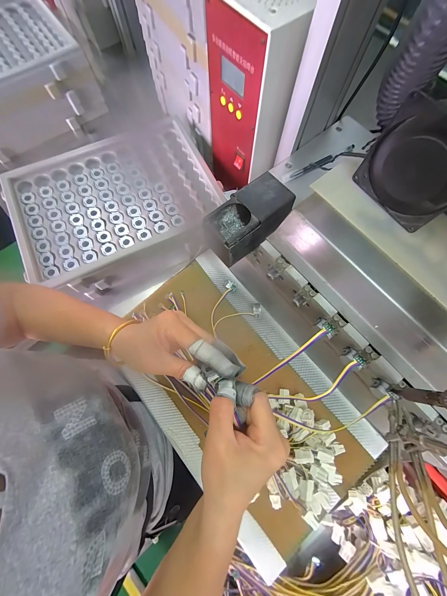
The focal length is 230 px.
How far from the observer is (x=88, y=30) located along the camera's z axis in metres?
0.695

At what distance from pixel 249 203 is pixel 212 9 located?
249 mm

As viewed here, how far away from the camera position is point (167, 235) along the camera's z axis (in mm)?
431

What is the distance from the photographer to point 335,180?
269 mm

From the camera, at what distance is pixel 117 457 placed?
0.217 meters

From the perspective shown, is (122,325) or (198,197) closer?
(122,325)

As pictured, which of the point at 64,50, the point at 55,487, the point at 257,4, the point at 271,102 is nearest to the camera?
the point at 55,487

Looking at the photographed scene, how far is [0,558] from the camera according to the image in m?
0.138

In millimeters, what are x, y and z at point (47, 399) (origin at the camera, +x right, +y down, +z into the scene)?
(-162, 93, 209)

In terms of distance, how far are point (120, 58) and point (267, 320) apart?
3.273 ft

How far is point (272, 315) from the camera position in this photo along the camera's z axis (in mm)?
419

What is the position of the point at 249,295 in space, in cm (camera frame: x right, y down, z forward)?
(5.0, -0.4, 43.1)

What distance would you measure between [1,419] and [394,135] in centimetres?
41.2

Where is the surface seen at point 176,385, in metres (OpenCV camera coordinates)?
(-0.080, 0.147, 0.384)

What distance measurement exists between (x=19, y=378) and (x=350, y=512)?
51.0cm

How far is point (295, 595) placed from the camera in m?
0.338

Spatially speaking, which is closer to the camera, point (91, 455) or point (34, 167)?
point (91, 455)

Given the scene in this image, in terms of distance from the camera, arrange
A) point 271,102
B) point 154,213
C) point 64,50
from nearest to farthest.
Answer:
point 271,102 → point 154,213 → point 64,50

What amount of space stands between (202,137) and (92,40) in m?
0.613

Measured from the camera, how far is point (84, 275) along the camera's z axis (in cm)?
41.0

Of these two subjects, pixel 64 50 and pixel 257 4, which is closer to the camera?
pixel 257 4

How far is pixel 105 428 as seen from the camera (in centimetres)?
22.5

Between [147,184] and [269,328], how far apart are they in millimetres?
383
